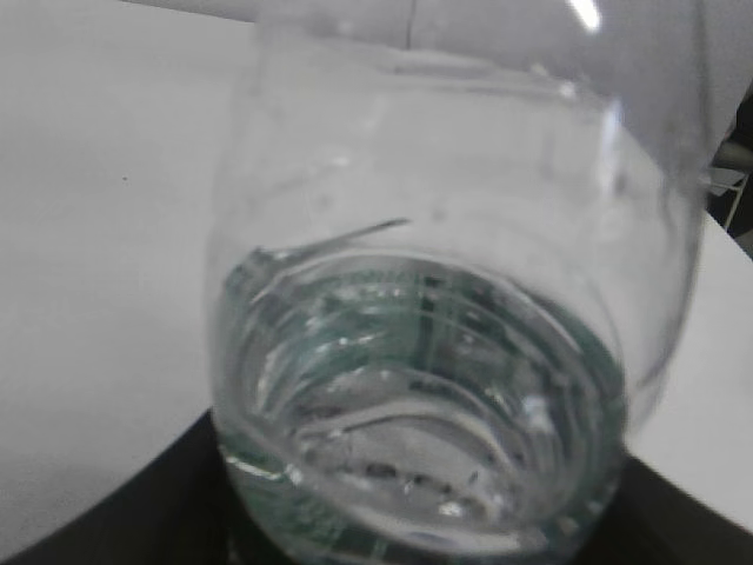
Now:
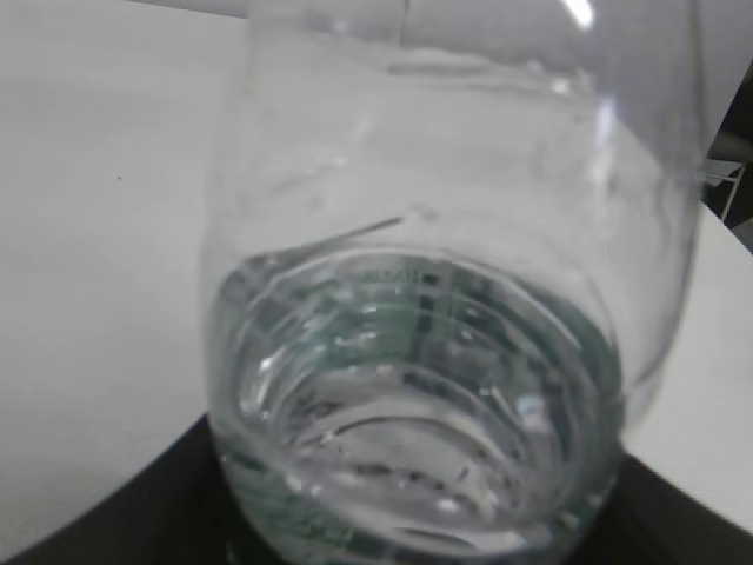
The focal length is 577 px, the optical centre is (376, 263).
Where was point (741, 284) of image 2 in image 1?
[744, 294]
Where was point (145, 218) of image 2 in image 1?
[150, 219]
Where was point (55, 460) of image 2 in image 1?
[57, 457]
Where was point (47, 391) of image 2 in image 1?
[50, 388]
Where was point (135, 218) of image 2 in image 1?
[141, 218]
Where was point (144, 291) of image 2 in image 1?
[148, 291]
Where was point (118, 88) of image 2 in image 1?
[126, 91]
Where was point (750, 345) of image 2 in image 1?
[752, 355]
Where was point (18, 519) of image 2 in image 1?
[18, 514]
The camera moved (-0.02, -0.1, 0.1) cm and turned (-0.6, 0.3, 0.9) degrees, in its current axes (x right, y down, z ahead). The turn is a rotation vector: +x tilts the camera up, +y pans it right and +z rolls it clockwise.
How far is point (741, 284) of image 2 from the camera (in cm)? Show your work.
Match in image 1: (744, 294)
Lens distortion: small
With the camera's turn undone = (744, 294) rotated by (0.6, -0.3, -0.9) degrees = (740, 282)
Disparity in y = 282 - 284 = -2 px, too small to triangulate
Depth ~ 28.7 cm
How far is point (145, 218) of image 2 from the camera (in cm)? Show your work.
Match in image 1: (150, 219)
Lens distortion: small
With the camera's turn undone = (150, 219) rotated by (0.6, -0.3, -0.9) degrees = (146, 216)
Disparity in y = 216 - 218 = -2 px, too small to triangulate
Depth ~ 25.9 cm
